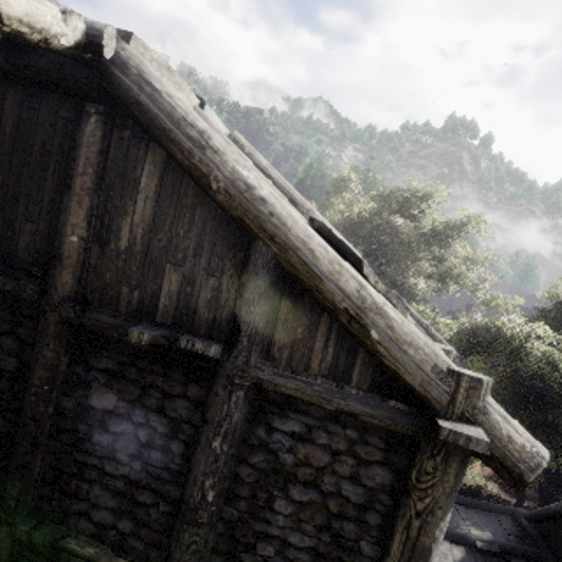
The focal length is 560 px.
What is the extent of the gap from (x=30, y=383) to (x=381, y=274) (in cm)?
1530

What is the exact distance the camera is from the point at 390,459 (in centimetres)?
622

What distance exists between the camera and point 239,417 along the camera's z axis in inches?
248

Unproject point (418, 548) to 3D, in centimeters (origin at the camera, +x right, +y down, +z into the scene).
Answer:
(148, 290, 594)

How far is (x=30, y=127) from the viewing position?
22.3 ft

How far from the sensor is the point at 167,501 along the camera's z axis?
6473 mm

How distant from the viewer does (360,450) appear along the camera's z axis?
6249 mm

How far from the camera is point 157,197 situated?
6.62 metres

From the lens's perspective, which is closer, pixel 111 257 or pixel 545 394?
pixel 111 257

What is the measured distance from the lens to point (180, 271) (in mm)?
6584

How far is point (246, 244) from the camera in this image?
21.3 ft

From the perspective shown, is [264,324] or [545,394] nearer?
[264,324]

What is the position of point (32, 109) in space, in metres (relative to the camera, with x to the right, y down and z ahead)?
(-3.01, -2.03, 6.79)

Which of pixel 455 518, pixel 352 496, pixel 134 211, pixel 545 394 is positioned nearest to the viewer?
pixel 352 496

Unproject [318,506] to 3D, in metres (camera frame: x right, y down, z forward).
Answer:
(0.43, 2.60, 6.25)

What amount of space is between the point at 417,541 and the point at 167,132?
206 inches

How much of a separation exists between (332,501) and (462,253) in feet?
62.6

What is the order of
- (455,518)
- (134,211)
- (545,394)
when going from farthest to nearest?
(545,394) > (455,518) > (134,211)

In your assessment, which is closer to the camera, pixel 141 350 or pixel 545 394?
pixel 141 350

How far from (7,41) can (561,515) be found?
1166 centimetres

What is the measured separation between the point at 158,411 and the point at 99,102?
12.2 ft

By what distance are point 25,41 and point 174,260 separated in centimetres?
261

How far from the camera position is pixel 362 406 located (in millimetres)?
6168
